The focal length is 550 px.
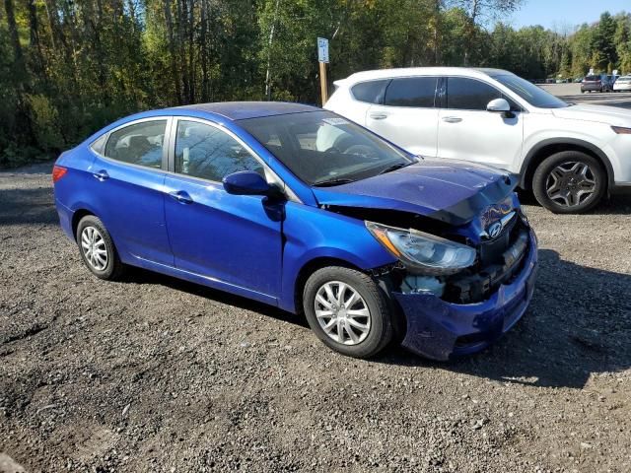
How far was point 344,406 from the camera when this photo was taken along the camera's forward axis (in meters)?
3.16

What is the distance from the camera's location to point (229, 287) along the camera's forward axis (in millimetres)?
4160

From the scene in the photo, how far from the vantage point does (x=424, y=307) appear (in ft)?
10.6

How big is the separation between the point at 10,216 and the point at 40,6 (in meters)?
17.2

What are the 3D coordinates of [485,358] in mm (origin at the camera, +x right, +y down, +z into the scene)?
(1111, 796, 3594)

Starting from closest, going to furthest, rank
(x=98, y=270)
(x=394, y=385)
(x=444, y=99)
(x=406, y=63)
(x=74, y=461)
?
(x=74, y=461)
(x=394, y=385)
(x=98, y=270)
(x=444, y=99)
(x=406, y=63)

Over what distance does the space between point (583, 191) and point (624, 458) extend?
486cm

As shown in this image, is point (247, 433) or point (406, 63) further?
point (406, 63)

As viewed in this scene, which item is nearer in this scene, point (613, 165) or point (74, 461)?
point (74, 461)

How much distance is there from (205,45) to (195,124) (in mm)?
19084

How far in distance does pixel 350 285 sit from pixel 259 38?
23.0 meters

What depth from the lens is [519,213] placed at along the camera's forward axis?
414 cm

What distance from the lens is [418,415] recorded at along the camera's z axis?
3.05 metres

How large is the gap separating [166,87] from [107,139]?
56.9 feet

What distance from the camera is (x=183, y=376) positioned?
355 cm

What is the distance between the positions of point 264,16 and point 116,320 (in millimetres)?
22642

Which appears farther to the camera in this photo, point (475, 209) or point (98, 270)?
point (98, 270)

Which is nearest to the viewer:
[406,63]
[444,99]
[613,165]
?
[613,165]

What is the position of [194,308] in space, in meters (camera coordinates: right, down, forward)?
(-1.01, 0.60, 4.58)

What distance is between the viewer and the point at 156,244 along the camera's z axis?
455 cm

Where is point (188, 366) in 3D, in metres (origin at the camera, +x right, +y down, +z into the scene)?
(-0.85, 0.87, 3.69)

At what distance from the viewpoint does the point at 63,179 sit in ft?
17.5

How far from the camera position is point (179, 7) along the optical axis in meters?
20.8
